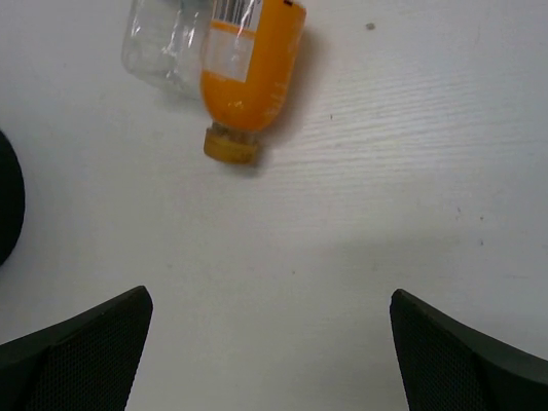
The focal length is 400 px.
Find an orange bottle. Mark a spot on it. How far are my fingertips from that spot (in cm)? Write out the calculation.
Where the fingertips would meet: pixel (270, 297), depth ≈ 14.9 cm
Orange bottle: pixel (251, 43), depth ≈ 25.8 cm
Forward = object depth − fingertip depth = 25.8 − 14.9 = 10.9 cm
Right of the fingertips ≈ -1.7 cm
Down from the fingertips ≈ -15.1 cm
Total distance = √(forward² + right² + down²) = √(10.9² + (-1.7)² + (-15.1)²) = 18.7 cm
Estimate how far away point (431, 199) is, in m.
0.295
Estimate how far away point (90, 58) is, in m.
0.369
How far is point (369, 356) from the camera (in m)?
0.317
